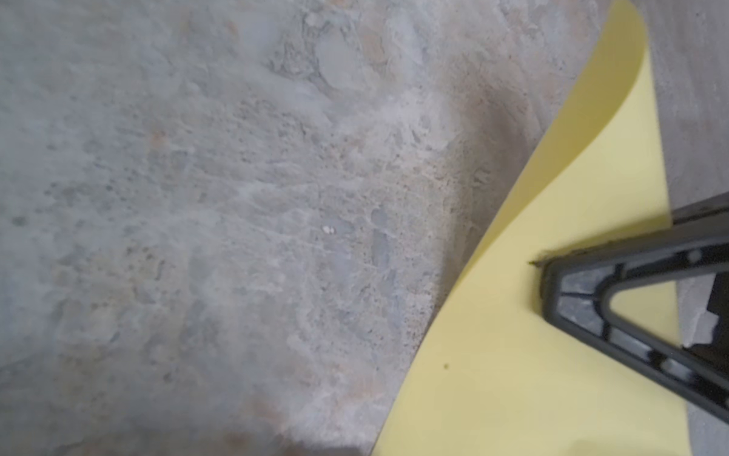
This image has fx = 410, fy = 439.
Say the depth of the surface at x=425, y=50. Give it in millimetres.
105
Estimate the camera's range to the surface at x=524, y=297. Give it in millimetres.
107
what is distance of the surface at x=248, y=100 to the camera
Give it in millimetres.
82
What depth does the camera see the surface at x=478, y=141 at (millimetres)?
111
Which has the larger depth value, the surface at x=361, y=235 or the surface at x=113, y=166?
surface at x=361, y=235
